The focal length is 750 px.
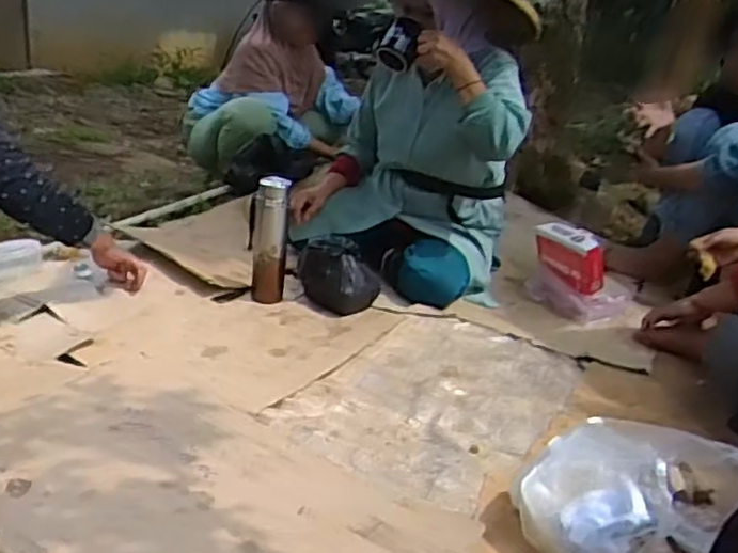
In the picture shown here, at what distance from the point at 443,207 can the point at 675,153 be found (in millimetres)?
849

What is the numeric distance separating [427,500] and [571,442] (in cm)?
23.0

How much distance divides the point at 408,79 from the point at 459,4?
0.249 meters

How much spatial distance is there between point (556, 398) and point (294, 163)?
1693 millimetres

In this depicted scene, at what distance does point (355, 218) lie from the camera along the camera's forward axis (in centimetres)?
205.4

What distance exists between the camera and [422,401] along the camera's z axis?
57.69 inches

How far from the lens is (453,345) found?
5.744ft

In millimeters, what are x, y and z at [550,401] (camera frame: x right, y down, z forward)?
(363, 252, 1523)

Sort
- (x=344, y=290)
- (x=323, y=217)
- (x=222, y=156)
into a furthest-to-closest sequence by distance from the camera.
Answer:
(x=222, y=156) → (x=323, y=217) → (x=344, y=290)

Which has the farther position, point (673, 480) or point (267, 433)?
point (267, 433)

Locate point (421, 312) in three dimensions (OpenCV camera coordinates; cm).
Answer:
(13.2, 9.0, 190.7)

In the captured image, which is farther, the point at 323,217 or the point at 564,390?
the point at 323,217

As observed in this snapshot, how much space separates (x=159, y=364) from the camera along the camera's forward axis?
1.436 metres

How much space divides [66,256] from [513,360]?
3.972 feet

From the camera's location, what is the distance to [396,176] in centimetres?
214.1

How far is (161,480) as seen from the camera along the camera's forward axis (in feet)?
3.600

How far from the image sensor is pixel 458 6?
1.940 metres

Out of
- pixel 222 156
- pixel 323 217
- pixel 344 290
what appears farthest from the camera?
pixel 222 156

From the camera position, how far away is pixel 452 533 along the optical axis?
106.3 centimetres

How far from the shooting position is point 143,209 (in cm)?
243.2

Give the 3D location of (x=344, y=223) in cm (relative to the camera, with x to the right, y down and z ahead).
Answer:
(-6.7, -14.4, 204.2)

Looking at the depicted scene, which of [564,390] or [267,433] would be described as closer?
[267,433]

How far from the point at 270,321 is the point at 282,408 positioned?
1.347ft
